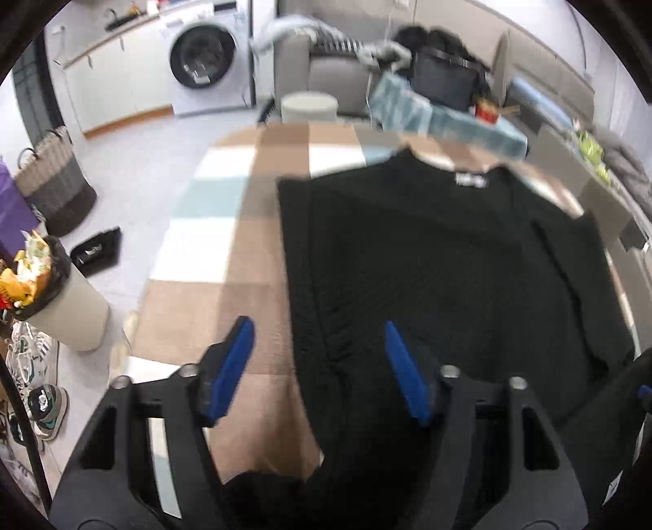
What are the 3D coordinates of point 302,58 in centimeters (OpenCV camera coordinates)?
(-10.3, -119.3, 116.4)

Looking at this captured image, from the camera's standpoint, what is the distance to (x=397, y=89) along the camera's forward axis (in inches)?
40.40

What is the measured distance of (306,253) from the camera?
7.29 inches

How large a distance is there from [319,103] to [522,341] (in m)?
1.403

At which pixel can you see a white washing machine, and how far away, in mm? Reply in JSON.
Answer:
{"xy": [208, 61], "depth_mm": 1274}

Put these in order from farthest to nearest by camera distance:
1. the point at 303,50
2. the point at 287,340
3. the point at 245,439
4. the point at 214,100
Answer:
the point at 214,100 → the point at 303,50 → the point at 287,340 → the point at 245,439

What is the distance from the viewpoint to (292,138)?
0.313m

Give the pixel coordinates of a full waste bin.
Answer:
[61,301]

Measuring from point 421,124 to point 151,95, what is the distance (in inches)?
87.85

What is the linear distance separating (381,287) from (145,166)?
64.97 inches

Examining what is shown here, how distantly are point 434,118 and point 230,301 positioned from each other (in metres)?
0.975

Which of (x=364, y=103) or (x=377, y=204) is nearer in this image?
(x=377, y=204)

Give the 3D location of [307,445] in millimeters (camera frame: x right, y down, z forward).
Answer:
(-7, 111, 116)

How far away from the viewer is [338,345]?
0.478 feet

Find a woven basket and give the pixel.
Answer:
(55, 183)

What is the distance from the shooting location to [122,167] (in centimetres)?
123.6

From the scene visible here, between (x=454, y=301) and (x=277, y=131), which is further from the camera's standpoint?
(x=277, y=131)

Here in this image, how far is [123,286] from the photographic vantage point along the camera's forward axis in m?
0.735

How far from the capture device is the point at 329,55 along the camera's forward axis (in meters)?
1.246

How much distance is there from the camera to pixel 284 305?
17.2cm
